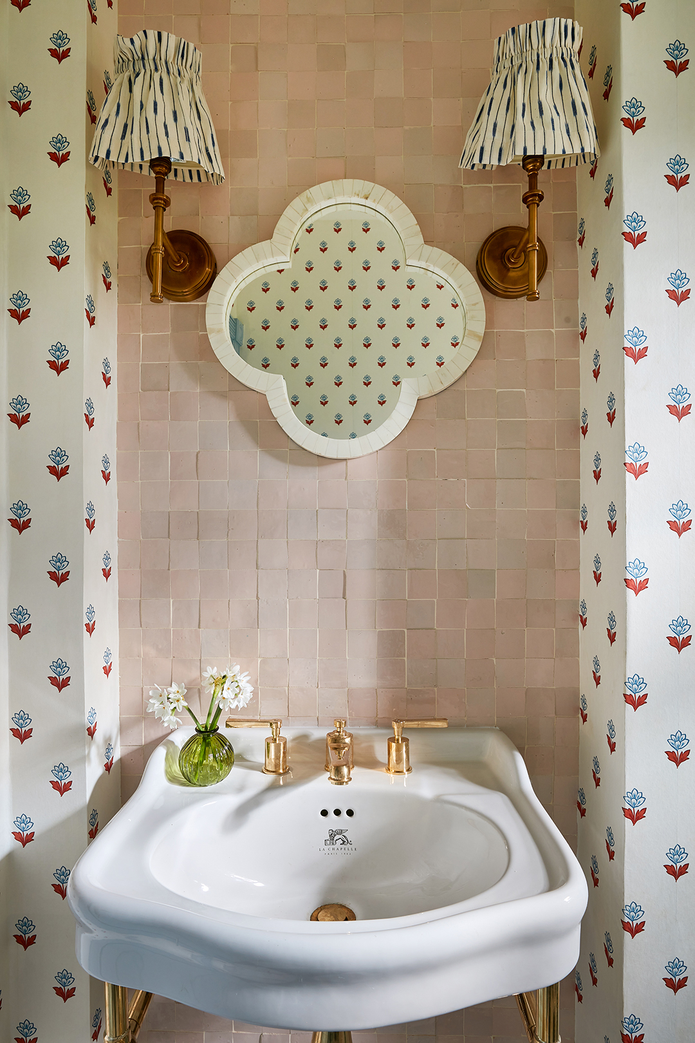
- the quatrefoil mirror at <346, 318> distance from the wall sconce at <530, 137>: 0.4 m
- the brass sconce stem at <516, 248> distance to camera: 1.2 m
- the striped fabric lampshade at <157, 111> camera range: 1.1 m
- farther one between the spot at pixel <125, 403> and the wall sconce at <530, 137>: the spot at pixel <125, 403>
